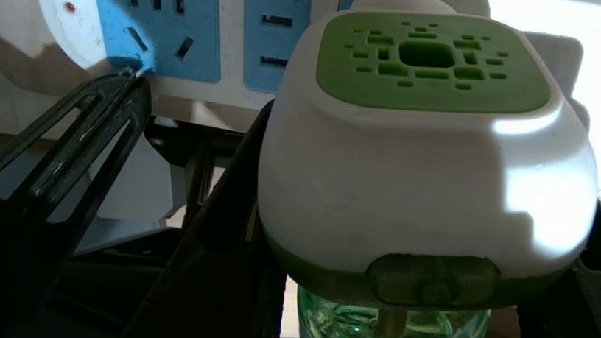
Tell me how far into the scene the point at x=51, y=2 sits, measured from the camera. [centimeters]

about 15.3 cm

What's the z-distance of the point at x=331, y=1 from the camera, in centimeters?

about 13.5 cm

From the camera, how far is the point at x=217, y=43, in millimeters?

about 151 mm

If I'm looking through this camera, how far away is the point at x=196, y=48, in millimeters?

about 153 mm

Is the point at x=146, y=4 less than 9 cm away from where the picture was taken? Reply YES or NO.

NO

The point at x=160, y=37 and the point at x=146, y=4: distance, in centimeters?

about 1.1 cm

